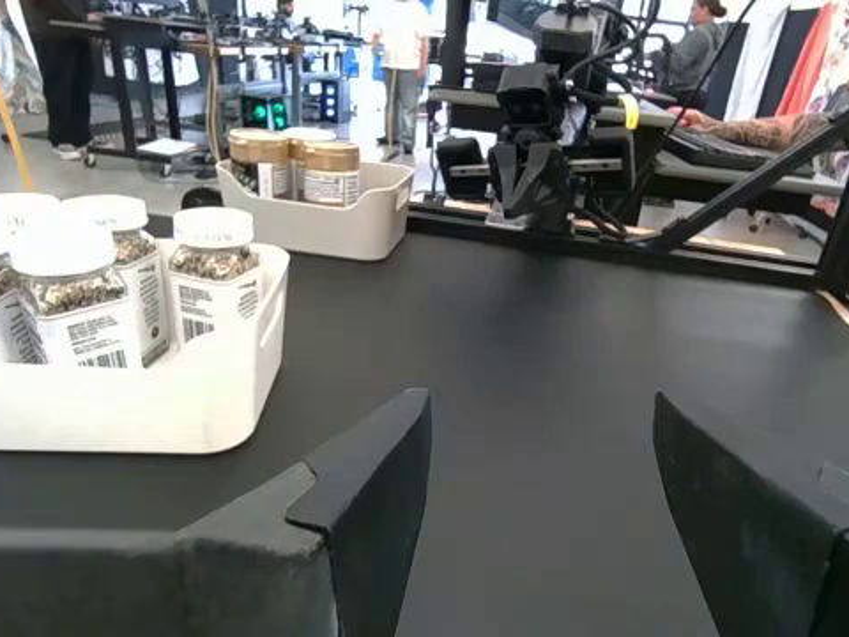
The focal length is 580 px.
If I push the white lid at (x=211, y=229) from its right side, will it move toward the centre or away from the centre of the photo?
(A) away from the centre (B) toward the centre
(A)
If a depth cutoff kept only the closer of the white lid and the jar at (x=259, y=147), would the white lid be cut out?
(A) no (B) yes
(A)
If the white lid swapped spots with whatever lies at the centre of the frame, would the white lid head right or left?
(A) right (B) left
(A)
